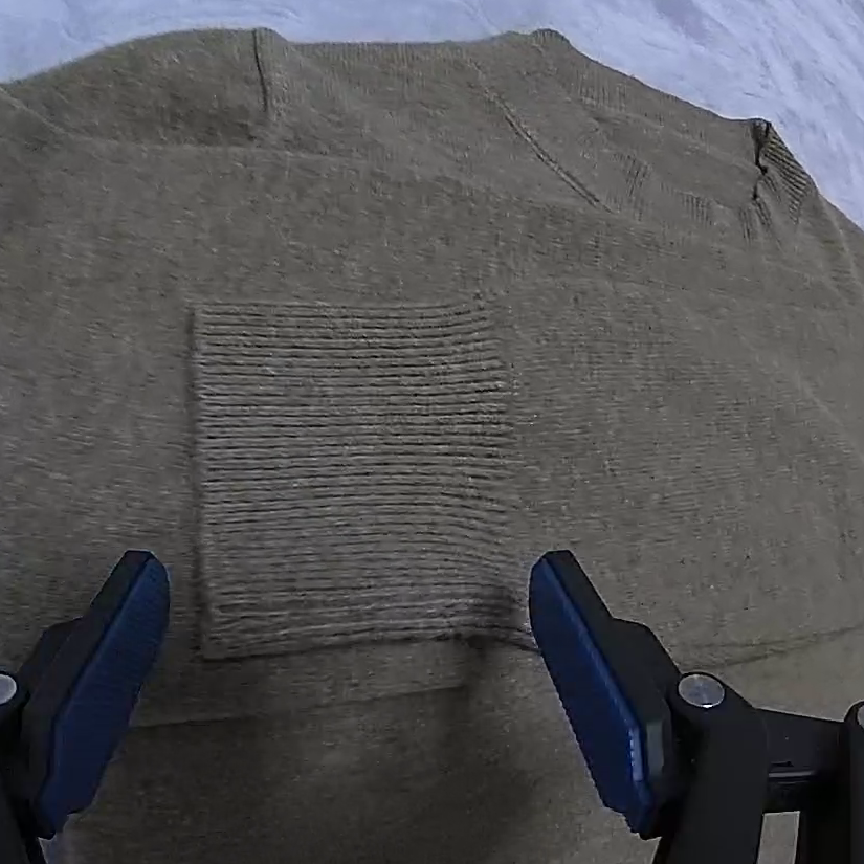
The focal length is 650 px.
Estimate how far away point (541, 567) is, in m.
0.112
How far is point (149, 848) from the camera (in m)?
0.109
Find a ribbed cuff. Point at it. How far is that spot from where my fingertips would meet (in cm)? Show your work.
Where the fingertips would meet: at (344, 559), depth ~ 13.1 cm
Ribbed cuff: at (352, 472), depth ~ 14.8 cm
Forward = object depth - fingertip depth = 14.8 - 13.1 = 1.7 cm
Right of the fingertips ~ 0.2 cm
Down from the fingertips ~ -1.6 cm
Total distance = sqrt(forward**2 + right**2 + down**2) = sqrt(1.7**2 + 0.2**2 + (-1.6)**2) = 2.3 cm
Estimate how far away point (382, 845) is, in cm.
12.2
